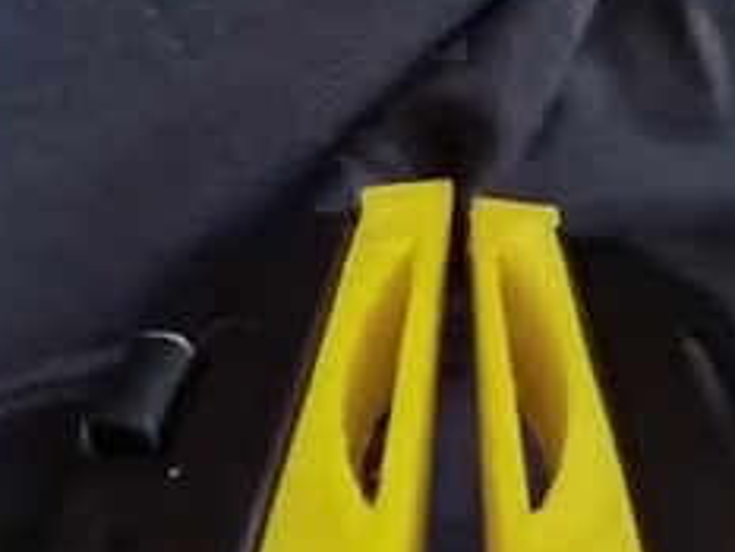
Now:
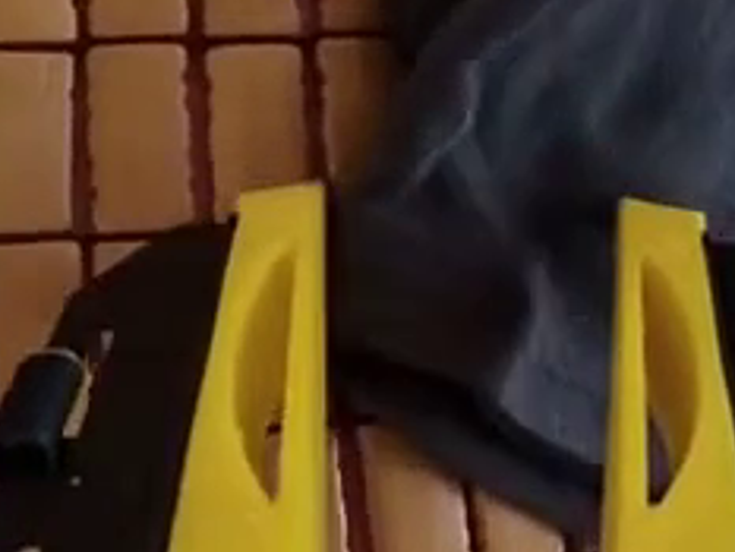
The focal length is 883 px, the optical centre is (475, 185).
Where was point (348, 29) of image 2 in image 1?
out of view
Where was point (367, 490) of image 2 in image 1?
out of view
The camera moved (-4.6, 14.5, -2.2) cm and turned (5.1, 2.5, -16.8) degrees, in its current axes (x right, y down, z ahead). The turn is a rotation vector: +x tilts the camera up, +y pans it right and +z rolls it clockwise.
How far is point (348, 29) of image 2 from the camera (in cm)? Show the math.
In image 1: out of view, so can't triangulate
Depth ≈ 19.8 cm
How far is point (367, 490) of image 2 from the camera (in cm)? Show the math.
In image 1: out of view, so can't triangulate
Depth ≈ 18.9 cm
